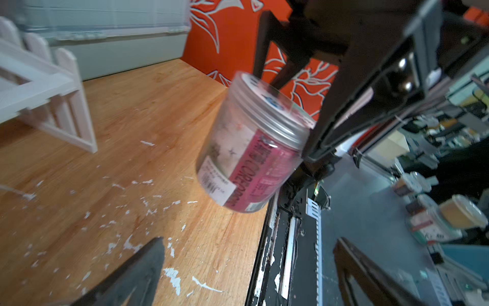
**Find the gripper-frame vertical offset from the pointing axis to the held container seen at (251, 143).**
3.5 cm up

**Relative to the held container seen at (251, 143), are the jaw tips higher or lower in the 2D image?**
lower

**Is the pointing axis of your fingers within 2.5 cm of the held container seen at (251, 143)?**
nope

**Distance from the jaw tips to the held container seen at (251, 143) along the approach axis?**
4.9 cm

